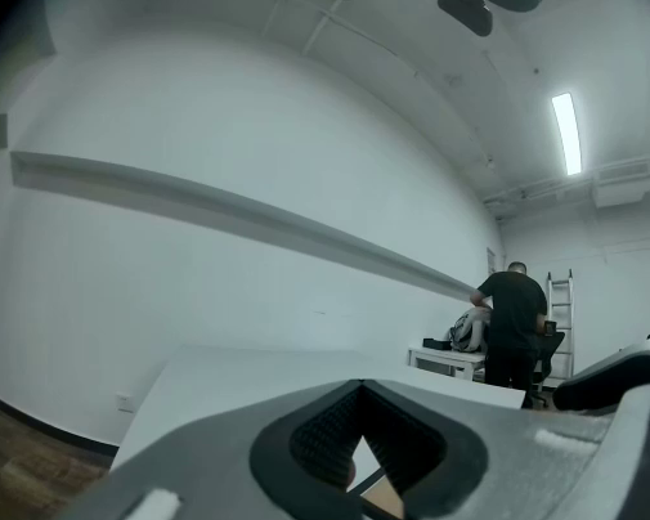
Estimate, in the real 3D scene, the distance from the surface at column 475, row 137 to the surface at column 422, row 325. Answer in a sentence. Measured point to point, the surface at column 475, row 137 and the surface at column 422, row 325 are 2.15 m apart.
Which object, the surface at column 273, row 231 or the surface at column 422, row 325, has more distance to the camera? Answer in a sentence. Of the pair the surface at column 273, row 231 and the surface at column 422, row 325, the one farther out is the surface at column 422, row 325.
What's farther from the viewpoint: the surface at column 350, row 346 or the surface at column 475, row 137? Answer in a sentence. As for the surface at column 350, row 346 and the surface at column 475, row 137, the farther away is the surface at column 475, row 137.
Give me the range from the camera to the surface at column 300, row 292. Answer in a sentence. The estimated depth of the surface at column 300, row 292 from the camera is 1.09 m.
Which is farther from the spot the photo was taken from, the surface at column 515, row 227 or the surface at column 381, row 328? Answer in a sentence. Between the surface at column 515, row 227 and the surface at column 381, row 328, the object deeper in the scene is the surface at column 515, row 227.
